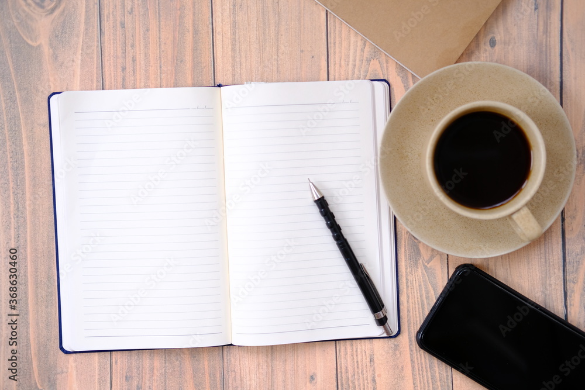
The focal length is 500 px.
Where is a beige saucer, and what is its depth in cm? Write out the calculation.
Position in the image: (420, 128)
Endpoints: (404, 225), (539, 83)
Size in the image = √((539 - 404)² + (225 - 83)²) = 196 px
Real size ≈ 14.2 cm
Depth = focal length · real size / size in the image = 500 · 14.2 / 196 = 36.2 cm
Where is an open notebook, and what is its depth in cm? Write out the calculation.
Position in the image: (217, 213)
Endpoints: (56, 227), (384, 199)
Size in the image = √((384 - 56)² + (227 - 199)²) = 329 px
Real size ≈ 27.0 cm
Depth = focal length · real size / size in the image = 500 · 27.0 / 329 = 41.0 cm
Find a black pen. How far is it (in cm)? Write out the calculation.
Position in the image: (353, 262)
Endpoints: (309, 180), (391, 334)
Size in the image = √((391 - 309)² + (334 - 180)²) = 174 px
Real size ≈ 14.0 cm
Depth = focal length · real size / size in the image = 500 · 14.0 / 174 = 40.2 cm
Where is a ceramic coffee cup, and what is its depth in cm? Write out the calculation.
Position in the image: (487, 164)
Endpoints: (451, 111), (537, 237)
Size in the image = √((537 - 451)² + (237 - 111)²) = 153 px
Real size ≈ 10.8 cm
Depth = focal length · real size / size in the image = 500 · 10.8 / 153 = 35.3 cm
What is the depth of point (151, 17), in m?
0.421
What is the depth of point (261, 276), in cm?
40.6
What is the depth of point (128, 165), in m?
0.414
